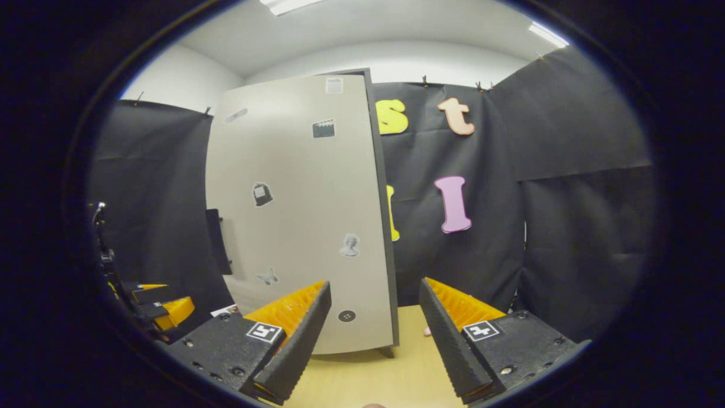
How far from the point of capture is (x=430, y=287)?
4.86 inches

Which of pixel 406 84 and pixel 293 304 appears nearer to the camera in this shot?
pixel 293 304

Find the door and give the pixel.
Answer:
[304, 216]

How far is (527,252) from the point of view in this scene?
26.85 inches

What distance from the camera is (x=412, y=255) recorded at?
2.643ft

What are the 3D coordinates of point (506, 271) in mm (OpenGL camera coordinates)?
(743, -393, -721)

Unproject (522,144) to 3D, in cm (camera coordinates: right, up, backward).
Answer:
(79.4, 34.9, -65.6)

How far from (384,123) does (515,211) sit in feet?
2.817

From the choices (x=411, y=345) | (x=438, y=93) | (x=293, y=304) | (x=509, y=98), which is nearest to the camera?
(x=293, y=304)

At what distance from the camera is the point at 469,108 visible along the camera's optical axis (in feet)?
2.703

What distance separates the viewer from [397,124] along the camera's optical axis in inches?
35.94

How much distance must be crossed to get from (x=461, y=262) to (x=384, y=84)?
3.972 feet

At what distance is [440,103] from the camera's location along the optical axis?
0.866 meters

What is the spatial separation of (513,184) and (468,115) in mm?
486

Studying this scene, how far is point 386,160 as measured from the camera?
0.890 metres

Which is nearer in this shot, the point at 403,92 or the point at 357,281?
the point at 357,281

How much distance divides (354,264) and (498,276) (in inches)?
33.88

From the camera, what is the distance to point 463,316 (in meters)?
0.083
